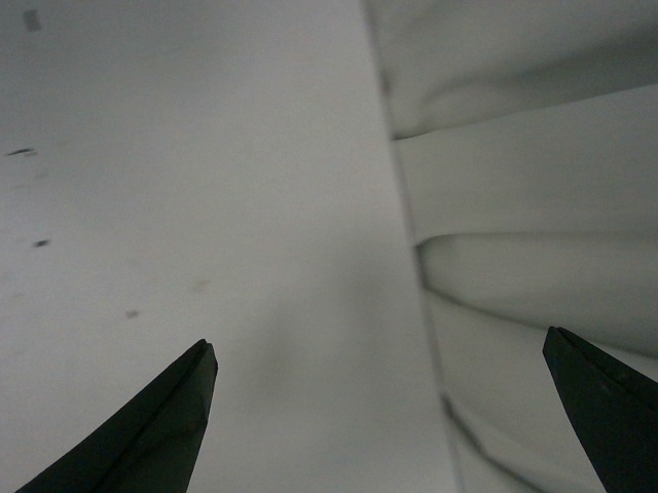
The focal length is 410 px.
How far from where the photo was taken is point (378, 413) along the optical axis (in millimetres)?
331

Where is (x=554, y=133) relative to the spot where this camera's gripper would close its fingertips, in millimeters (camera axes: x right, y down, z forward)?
(102, -80, 98)

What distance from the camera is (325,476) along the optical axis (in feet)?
1.01

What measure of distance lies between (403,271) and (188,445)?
270 mm

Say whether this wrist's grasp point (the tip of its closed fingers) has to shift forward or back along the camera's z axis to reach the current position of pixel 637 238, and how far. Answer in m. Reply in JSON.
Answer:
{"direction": "forward", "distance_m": 0.087}

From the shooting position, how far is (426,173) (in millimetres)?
298

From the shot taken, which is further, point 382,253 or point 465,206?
point 382,253

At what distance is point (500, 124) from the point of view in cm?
22.6

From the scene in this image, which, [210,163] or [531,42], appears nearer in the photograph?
[531,42]

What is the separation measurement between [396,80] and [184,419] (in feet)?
0.94

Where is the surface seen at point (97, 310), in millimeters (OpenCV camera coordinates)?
(-129, 33, 225)

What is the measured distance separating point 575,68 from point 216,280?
0.23 meters

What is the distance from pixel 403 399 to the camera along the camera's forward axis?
0.34m

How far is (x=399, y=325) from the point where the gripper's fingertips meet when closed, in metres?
0.25

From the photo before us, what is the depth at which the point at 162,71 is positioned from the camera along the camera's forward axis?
0.24 m

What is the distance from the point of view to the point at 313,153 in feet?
0.96

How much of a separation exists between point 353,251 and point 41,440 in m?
0.22

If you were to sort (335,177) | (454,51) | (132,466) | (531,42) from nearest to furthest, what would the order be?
1. (132,466)
2. (531,42)
3. (454,51)
4. (335,177)

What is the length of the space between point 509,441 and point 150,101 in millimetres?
333

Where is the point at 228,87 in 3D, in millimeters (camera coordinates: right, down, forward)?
(-64, -104, 260)

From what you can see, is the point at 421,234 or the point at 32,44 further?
the point at 421,234

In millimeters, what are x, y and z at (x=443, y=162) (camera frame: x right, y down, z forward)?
(77, -60, 277)

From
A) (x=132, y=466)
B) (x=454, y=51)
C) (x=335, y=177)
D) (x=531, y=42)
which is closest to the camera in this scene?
(x=132, y=466)

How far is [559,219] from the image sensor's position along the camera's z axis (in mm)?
210

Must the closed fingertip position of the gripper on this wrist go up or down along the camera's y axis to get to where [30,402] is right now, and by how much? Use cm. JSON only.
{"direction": "down", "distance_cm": 5.6}

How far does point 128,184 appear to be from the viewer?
0.761 ft
